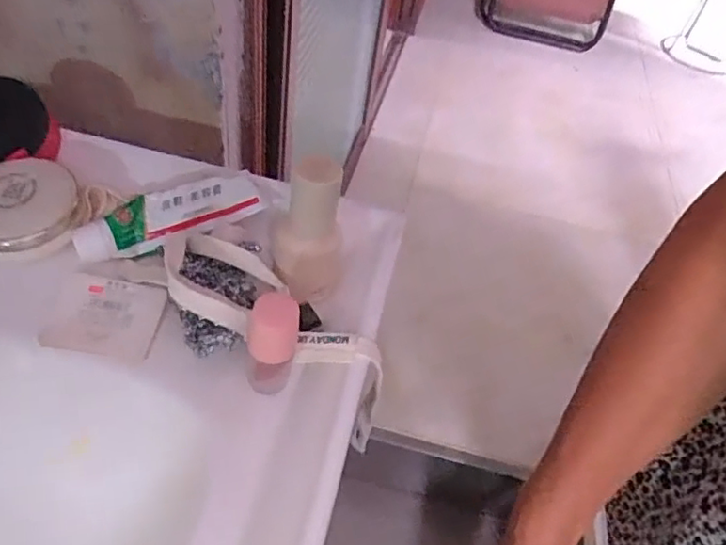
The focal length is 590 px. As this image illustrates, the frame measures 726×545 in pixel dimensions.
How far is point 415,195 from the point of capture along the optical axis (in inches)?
62.87

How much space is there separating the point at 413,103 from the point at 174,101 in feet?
4.703

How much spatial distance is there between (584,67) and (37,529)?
2.118m

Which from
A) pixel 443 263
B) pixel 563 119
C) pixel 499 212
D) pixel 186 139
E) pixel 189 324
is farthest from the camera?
pixel 563 119

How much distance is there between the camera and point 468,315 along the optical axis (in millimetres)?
1349

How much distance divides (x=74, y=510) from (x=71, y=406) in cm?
6.1

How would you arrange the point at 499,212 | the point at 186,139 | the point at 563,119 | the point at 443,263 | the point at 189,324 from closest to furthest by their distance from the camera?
the point at 189,324, the point at 186,139, the point at 443,263, the point at 499,212, the point at 563,119

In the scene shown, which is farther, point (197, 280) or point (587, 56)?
point (587, 56)

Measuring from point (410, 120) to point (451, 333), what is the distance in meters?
0.754

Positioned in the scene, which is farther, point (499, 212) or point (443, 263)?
point (499, 212)

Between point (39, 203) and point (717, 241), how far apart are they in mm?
389

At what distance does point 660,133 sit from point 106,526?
192.6 cm

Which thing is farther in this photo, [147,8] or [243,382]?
[147,8]

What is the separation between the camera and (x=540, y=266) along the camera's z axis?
1.499 metres

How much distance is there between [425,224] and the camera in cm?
153.4

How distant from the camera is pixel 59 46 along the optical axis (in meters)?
0.457

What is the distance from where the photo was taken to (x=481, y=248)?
1.511 metres

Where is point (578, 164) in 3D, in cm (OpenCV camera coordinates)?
(64.2, -32.2, 179.4)

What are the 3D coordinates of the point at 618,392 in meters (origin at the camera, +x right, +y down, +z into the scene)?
(0.152, 0.072, 0.357)

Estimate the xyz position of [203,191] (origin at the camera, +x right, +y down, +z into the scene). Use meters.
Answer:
(-0.106, -0.053, 0.387)

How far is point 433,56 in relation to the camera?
79.24 inches

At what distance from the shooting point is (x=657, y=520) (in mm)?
568

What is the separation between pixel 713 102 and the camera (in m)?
1.918
